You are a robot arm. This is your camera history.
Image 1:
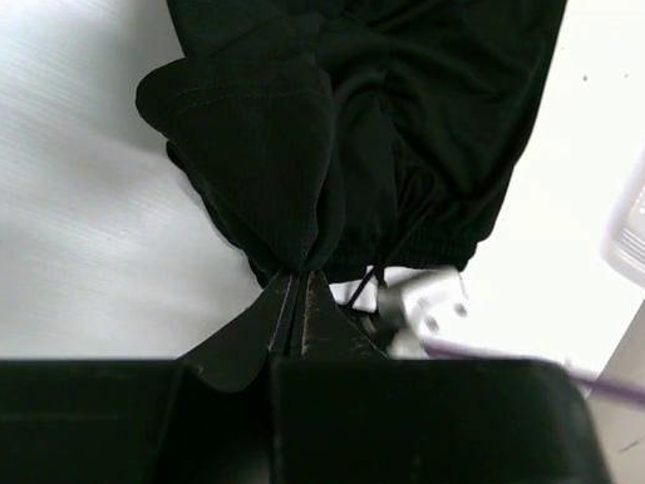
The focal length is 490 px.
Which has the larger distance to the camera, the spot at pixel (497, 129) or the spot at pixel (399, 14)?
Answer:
The spot at pixel (497, 129)
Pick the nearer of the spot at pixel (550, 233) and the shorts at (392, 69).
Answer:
The shorts at (392, 69)
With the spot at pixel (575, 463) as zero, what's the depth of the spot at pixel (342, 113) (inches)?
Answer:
About 14.3 in
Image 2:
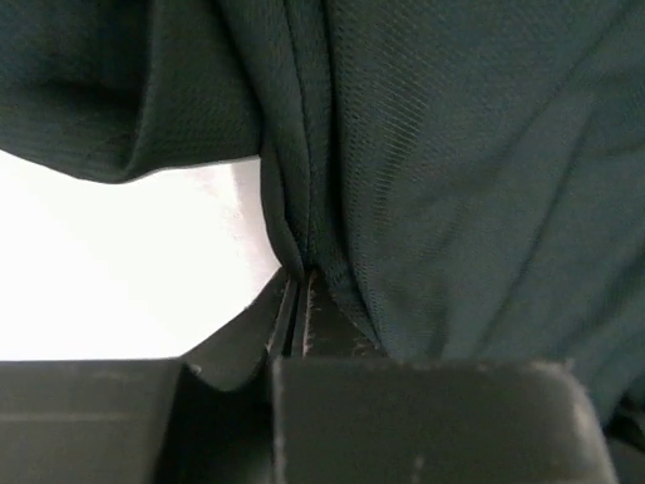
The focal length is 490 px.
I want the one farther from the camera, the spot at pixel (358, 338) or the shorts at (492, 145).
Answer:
The shorts at (492, 145)
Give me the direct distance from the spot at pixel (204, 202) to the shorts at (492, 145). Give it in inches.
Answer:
About 3.1 in
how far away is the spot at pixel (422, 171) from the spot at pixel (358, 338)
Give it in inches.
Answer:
About 2.2 in
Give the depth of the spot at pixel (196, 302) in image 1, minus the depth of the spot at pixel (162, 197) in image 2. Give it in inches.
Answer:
11.8 in
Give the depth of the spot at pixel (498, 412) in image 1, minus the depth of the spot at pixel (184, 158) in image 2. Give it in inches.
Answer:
-2.9 in
